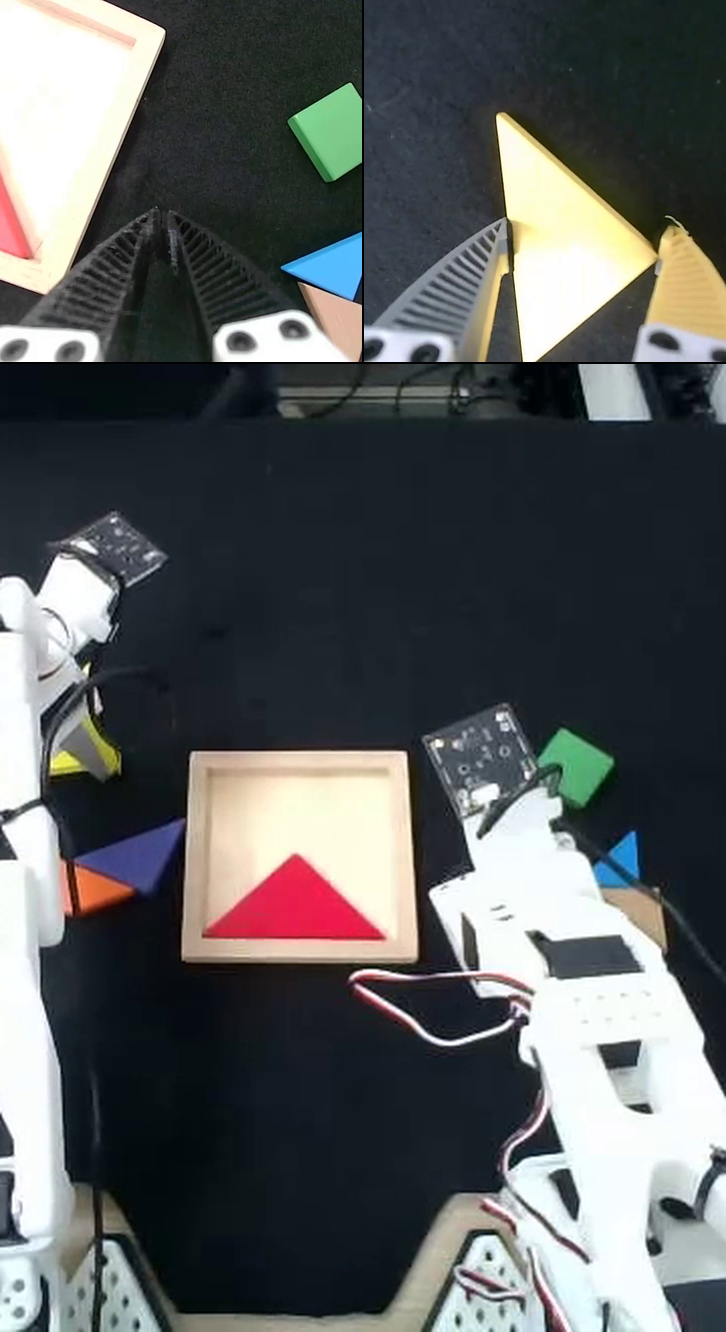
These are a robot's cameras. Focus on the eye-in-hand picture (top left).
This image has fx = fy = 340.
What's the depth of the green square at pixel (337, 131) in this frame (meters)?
Depth: 0.16 meters.
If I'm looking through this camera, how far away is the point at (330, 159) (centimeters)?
The point at (330, 159) sits about 16 centimeters away.
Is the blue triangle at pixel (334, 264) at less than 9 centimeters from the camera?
No
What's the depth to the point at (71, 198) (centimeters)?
That's 14 centimeters.
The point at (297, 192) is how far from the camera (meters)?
0.16 meters, roughly.
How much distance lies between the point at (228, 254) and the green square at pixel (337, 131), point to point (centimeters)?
Around 9 centimeters.
